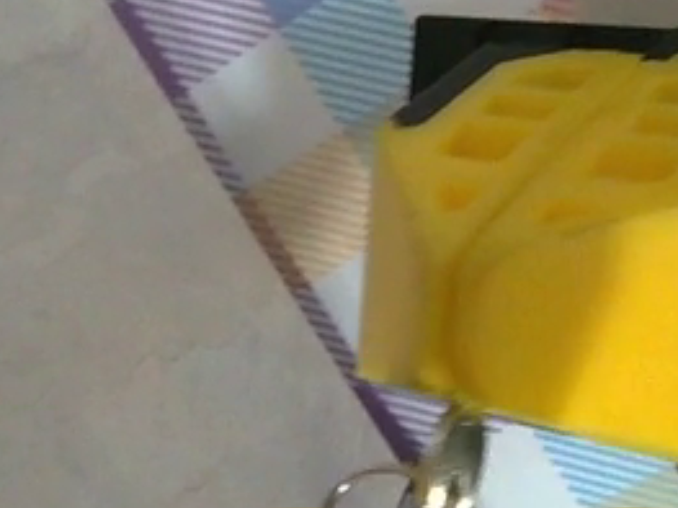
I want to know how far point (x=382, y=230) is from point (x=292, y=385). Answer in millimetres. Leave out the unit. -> 543
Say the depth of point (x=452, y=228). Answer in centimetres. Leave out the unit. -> 10.3
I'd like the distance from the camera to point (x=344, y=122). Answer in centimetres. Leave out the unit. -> 76.8
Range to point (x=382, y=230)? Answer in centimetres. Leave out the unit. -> 11.8
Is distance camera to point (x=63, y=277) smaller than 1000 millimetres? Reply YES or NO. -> YES
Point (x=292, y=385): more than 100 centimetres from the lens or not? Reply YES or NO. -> NO
